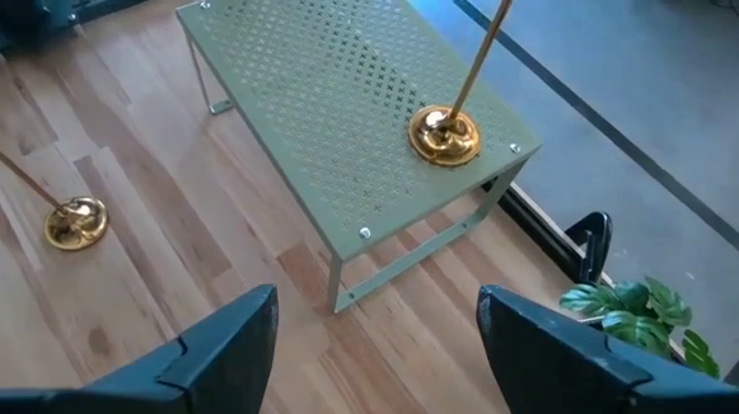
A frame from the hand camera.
the potted plant @ x=639, y=310 separation from fingertips = 36 cm
